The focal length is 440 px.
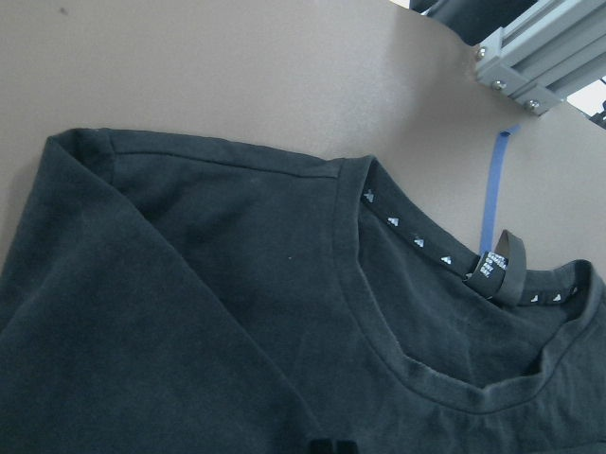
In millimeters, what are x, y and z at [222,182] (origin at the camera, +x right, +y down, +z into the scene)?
(-41, -25, 227)

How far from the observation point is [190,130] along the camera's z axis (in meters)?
0.232

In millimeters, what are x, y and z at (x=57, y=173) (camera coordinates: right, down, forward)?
(-109, -25, 194)

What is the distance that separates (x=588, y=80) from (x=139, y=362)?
1.064ft

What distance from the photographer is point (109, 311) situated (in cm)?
19.1

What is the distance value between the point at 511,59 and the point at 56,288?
11.81 inches

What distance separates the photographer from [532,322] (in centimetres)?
28.4

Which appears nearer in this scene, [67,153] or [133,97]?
[67,153]

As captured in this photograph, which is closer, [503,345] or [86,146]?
[86,146]

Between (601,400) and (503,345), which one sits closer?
(503,345)

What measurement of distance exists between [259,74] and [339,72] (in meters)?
0.054

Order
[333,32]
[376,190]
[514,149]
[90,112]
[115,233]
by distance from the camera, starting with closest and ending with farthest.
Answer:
[115,233] < [90,112] < [376,190] < [333,32] < [514,149]

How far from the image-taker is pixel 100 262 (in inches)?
7.50

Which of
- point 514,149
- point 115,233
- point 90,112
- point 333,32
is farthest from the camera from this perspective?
point 514,149

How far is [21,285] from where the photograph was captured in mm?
180

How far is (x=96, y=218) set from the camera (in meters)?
0.192

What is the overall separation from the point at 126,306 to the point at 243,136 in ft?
0.356

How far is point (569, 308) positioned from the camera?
300 mm

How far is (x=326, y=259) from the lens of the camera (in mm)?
238

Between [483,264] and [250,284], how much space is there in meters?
0.147

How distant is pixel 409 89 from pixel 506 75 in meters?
0.071

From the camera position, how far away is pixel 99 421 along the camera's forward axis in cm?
18.3

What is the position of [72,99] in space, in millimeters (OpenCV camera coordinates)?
(-112, -63, 213)
